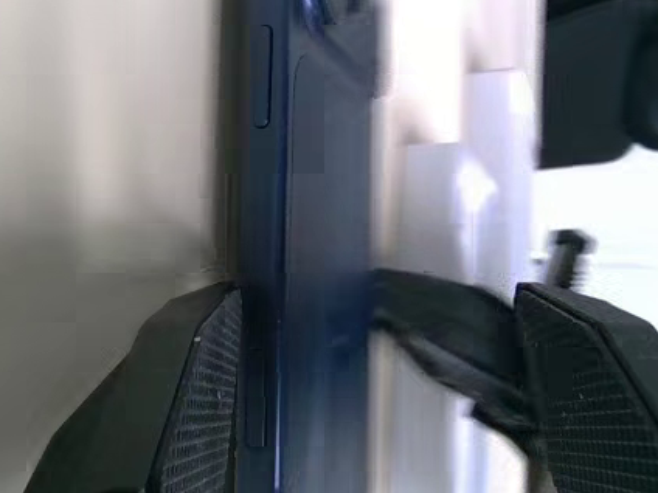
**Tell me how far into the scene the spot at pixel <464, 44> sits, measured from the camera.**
34.6cm

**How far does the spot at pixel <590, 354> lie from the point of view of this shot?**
7.6cm

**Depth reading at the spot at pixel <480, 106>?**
32.2cm

